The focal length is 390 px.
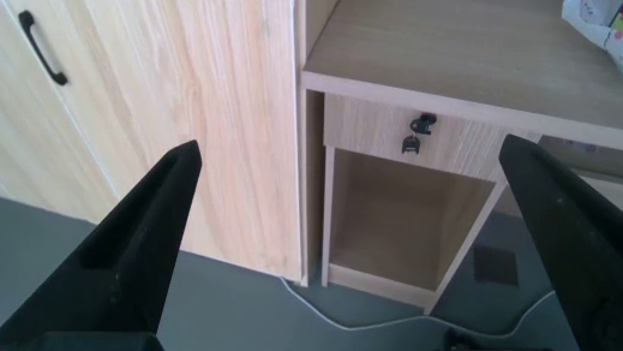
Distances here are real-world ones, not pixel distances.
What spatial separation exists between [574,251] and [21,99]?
914mm

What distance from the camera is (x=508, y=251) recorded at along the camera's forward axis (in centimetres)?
112.6

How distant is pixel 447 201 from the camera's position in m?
1.038

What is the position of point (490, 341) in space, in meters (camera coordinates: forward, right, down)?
(0.987, 0.446, 0.416)

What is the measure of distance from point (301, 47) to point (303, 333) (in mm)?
764

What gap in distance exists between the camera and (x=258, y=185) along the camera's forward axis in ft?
2.420

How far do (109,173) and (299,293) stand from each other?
0.566 metres

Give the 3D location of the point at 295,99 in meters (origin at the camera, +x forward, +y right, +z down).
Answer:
(0.554, -0.023, -0.107)

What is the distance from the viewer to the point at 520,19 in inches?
24.05

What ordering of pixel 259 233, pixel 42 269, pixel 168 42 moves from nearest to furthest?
pixel 168 42 < pixel 259 233 < pixel 42 269

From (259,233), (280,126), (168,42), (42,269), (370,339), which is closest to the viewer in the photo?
(168,42)

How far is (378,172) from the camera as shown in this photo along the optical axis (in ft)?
3.785

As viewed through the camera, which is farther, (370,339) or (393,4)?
(370,339)

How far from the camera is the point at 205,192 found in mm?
804

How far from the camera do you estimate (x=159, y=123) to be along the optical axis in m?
0.676

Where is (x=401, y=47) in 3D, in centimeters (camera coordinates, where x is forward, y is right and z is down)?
(55.5, 12.7, -18.1)

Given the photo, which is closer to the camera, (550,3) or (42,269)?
(550,3)

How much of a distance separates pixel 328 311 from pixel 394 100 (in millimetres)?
710

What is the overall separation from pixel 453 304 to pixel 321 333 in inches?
14.08

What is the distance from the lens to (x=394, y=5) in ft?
2.073

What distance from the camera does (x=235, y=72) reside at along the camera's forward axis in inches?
21.49

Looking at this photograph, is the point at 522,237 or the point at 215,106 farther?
the point at 522,237

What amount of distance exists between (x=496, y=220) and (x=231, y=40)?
0.995m
